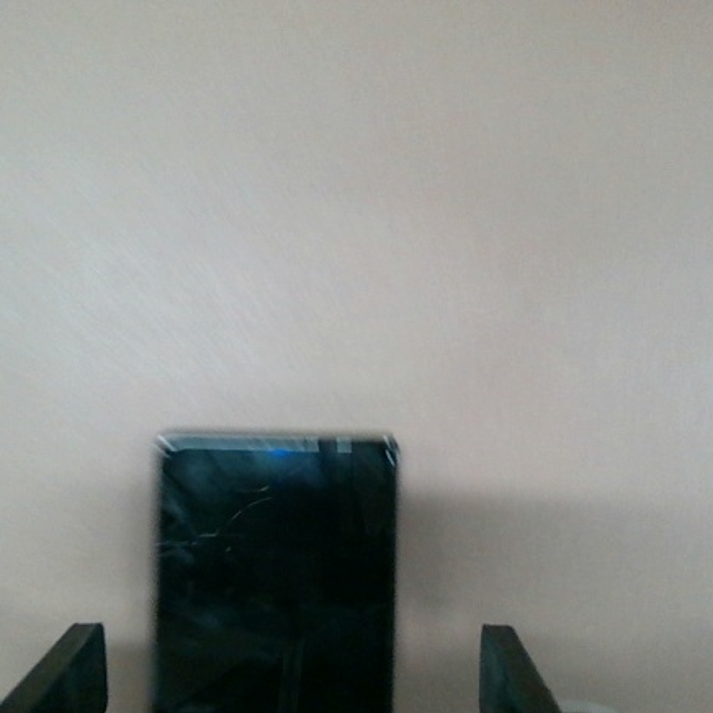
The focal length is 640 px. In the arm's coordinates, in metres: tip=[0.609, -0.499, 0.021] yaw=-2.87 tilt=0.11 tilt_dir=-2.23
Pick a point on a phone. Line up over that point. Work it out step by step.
Phone: at (277, 607)
Where the gripper would land: (294, 639)
Offset right in the image ≈ -0.004 m
Offset up in the image ≈ 0.013 m
Image right, in the arm's axes = (cos(yaw), sin(yaw)) = (cos(-2.87), sin(-2.87)) = (-0.963, -0.268)
Image up, in the arm's axes = (-sin(yaw), cos(yaw)) = (0.268, -0.963)
Move = offset right × image right + offset up × image up = -0.004 × (-0.963, -0.268) + 0.013 × (0.268, -0.963) = (0.007, -0.011) m
Target = tip + move = (0.609, -0.499) + (0.007, -0.011) = (0.616, -0.510) m
Length of the move = √(0.007² + (-0.011)²) = 0.013 m
Lined up before moving (within 0.02 m)? 0.013 < 0.02, so yes
